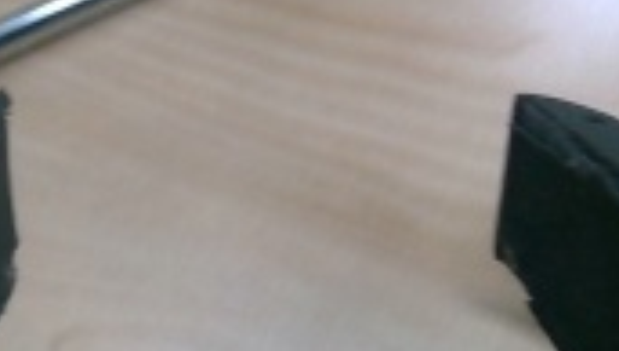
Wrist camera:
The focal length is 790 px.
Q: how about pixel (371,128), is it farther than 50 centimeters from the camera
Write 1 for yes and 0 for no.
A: 0
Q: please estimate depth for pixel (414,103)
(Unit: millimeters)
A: 199 millimeters.
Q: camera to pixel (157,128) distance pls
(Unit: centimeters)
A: 19 centimeters.
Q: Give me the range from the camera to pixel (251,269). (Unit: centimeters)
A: 17 centimeters.
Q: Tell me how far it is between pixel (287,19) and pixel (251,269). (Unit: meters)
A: 0.08 meters.
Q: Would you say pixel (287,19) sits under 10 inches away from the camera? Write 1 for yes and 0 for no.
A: 1
